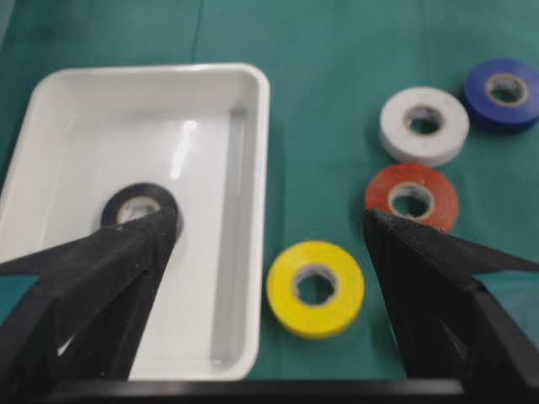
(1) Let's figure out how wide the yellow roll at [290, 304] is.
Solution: 7.4 cm
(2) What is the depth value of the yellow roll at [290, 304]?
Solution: 40.5 cm
